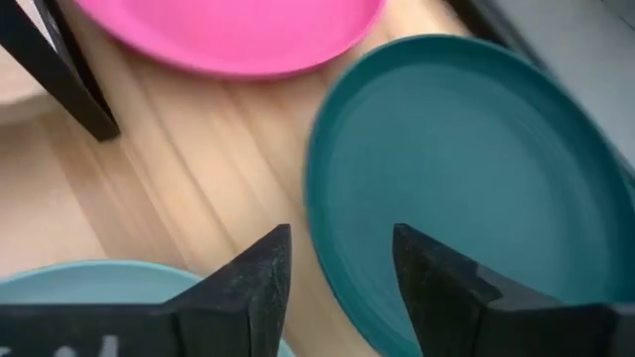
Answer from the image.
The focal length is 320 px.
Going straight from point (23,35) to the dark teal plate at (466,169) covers twenty-one centimetres.
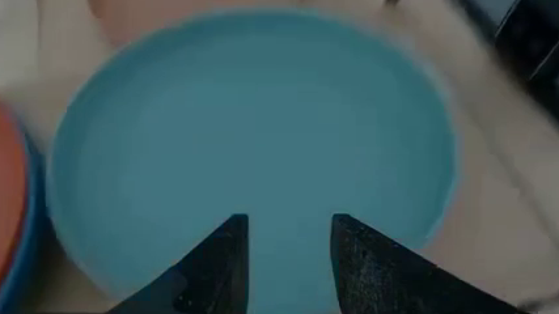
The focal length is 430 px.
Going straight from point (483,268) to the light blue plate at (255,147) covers fourteen centimetres.
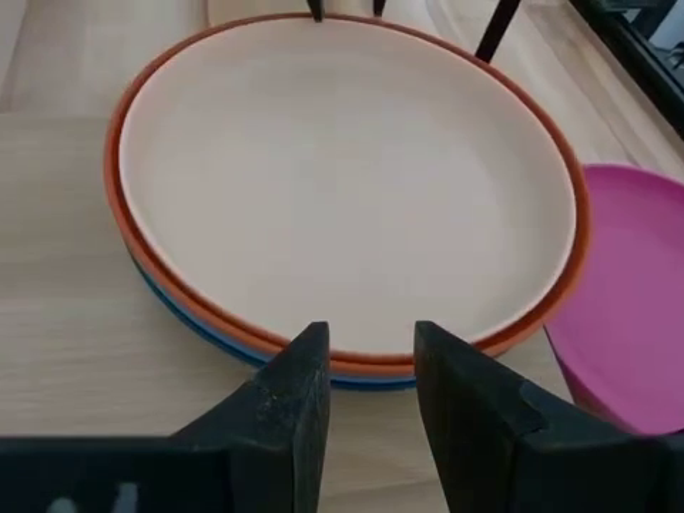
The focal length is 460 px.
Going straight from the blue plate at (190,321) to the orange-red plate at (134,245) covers three centimetres.
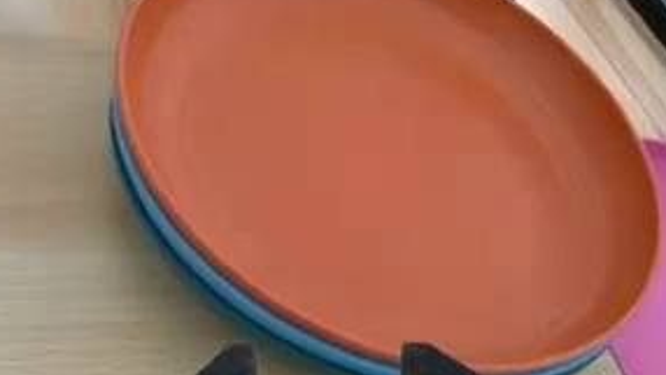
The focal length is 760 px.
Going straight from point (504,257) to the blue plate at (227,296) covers ten centimetres.
